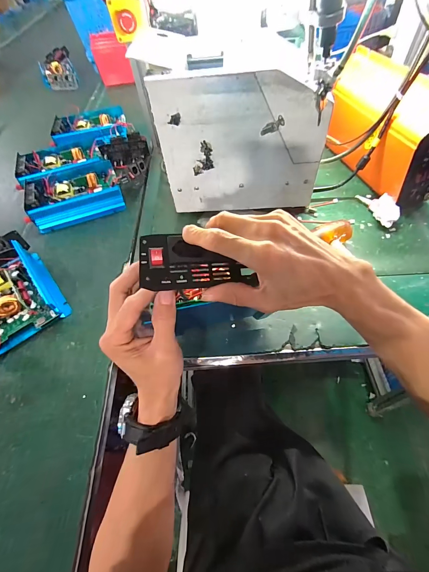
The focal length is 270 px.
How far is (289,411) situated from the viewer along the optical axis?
42.24 inches

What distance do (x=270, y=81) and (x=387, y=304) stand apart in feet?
1.324

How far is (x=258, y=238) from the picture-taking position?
0.240 meters

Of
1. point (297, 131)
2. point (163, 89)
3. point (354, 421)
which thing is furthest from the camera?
point (354, 421)

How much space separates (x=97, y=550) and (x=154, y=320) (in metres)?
0.264

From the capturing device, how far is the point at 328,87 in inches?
16.55

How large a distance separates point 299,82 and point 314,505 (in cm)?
68.5

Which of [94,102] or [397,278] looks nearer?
[397,278]

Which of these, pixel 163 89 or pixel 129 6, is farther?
pixel 129 6

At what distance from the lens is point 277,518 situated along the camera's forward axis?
404 mm

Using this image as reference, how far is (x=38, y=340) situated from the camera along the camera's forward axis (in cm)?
51.0

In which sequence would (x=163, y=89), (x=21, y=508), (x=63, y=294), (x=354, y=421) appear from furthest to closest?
(x=354, y=421), (x=63, y=294), (x=163, y=89), (x=21, y=508)

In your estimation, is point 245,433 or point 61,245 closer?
point 245,433

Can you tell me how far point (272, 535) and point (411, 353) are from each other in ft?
1.089

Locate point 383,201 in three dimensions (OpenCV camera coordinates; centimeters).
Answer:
(37.2, -18.5, 60.4)

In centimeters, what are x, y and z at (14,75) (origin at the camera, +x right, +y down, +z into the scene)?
(-117.6, -124.0, 161.7)

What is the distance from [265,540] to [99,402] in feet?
1.033

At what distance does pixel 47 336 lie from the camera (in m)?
0.514

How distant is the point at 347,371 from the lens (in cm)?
112.3

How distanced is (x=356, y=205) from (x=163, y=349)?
0.605 m

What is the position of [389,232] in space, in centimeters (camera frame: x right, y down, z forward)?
(38.1, -11.6, 59.8)

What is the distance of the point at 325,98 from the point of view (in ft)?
1.514

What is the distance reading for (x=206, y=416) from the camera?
1.661 feet
